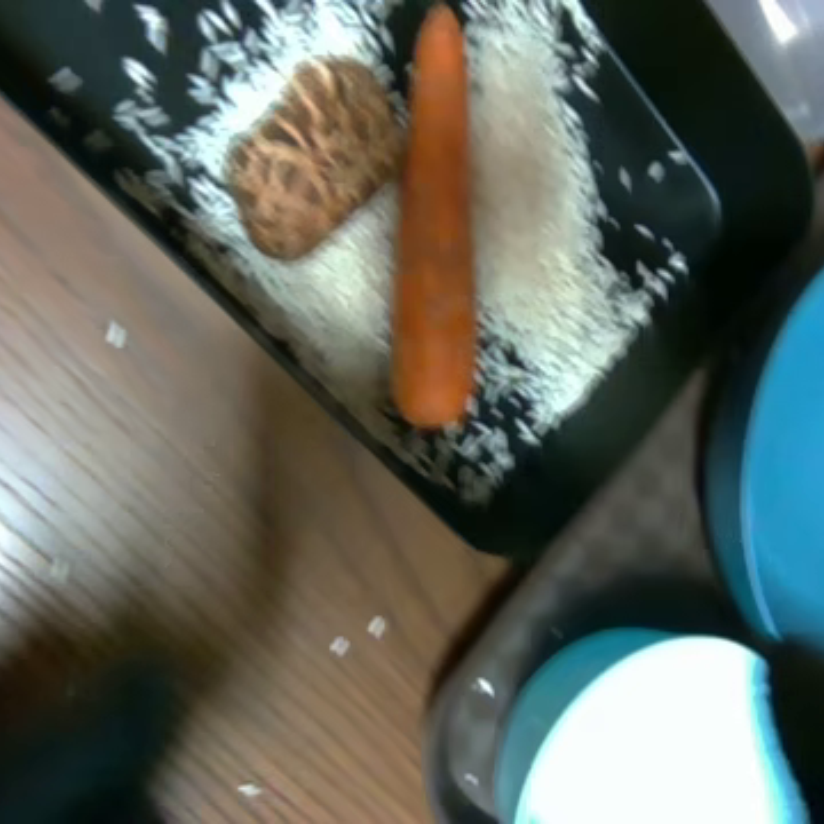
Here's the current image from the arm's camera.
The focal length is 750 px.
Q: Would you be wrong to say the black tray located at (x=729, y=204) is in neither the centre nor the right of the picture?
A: yes
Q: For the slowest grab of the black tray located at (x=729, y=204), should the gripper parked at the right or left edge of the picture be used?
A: left
